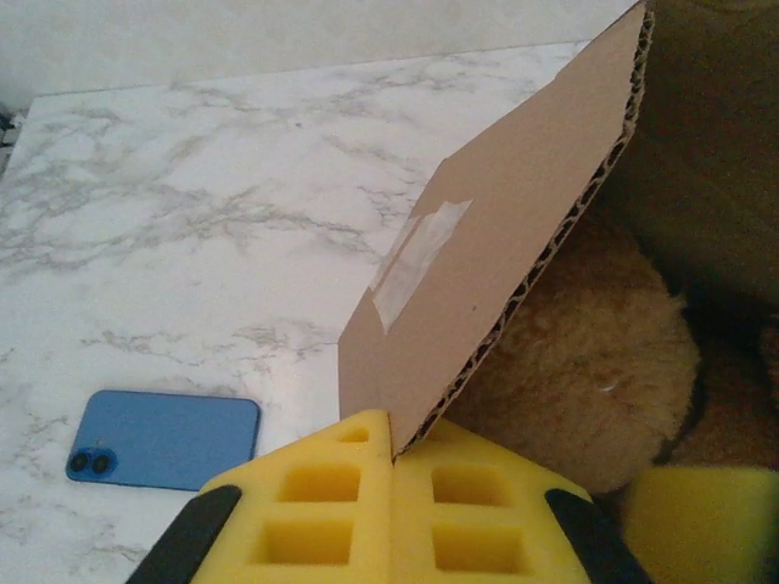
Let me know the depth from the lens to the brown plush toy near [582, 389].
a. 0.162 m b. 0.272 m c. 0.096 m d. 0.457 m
a

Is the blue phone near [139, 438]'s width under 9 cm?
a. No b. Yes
b

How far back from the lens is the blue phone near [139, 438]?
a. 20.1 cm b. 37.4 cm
b

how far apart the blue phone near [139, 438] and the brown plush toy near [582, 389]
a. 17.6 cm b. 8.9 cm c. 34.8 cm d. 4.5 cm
c

